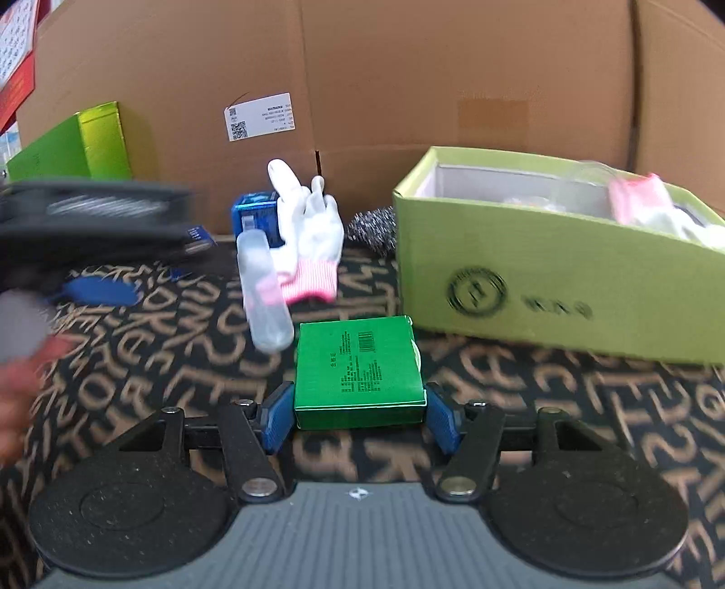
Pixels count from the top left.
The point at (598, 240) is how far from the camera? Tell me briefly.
About 13.9 cm.
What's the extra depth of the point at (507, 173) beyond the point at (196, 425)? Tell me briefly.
Looks like 18.7 cm.
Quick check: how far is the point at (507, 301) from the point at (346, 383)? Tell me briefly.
Just about 10.9 cm.
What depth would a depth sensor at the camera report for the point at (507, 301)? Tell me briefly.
Looks like 18.0 cm.
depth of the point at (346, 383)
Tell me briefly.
About 12.8 cm from the camera.
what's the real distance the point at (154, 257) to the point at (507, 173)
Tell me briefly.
29.0 cm
